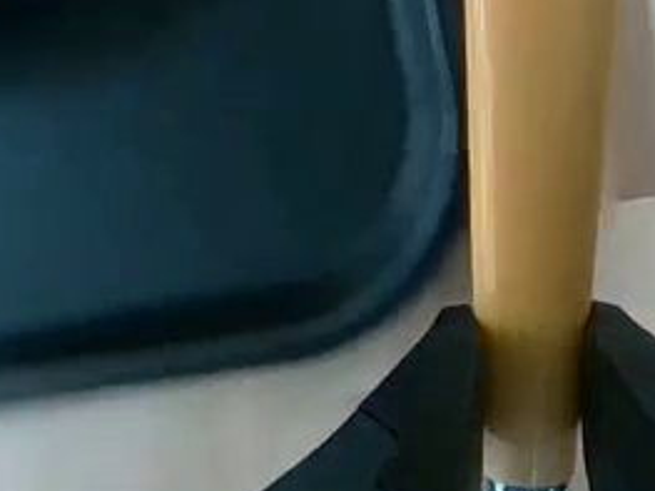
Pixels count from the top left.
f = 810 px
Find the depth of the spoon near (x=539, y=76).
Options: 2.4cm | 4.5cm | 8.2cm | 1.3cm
8.2cm
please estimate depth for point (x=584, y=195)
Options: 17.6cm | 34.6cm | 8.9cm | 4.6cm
8.9cm
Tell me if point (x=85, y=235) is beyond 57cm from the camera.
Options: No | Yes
No
